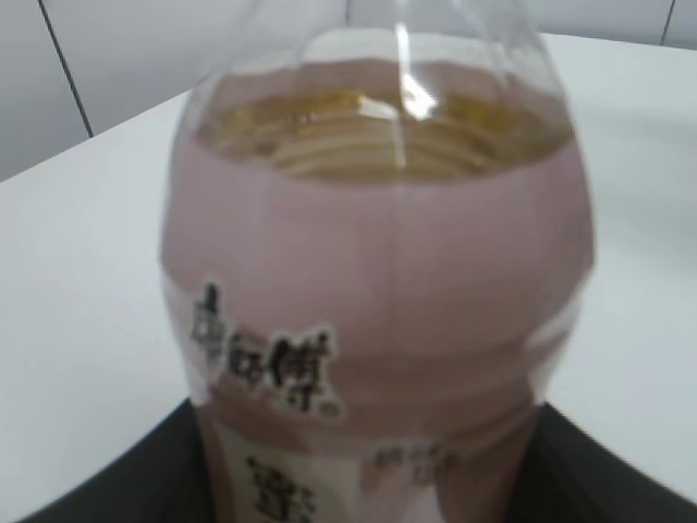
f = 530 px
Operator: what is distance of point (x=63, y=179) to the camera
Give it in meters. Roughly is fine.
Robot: That's 0.41 meters.
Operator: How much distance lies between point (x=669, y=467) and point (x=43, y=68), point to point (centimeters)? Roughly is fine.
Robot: They're about 53 centimeters apart.
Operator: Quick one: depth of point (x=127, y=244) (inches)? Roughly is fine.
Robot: 13 inches.
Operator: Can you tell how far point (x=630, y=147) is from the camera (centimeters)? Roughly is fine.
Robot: It's about 39 centimeters away.
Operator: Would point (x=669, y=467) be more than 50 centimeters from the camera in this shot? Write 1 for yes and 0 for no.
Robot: 0
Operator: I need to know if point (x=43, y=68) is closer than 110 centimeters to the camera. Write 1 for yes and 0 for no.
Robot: 1
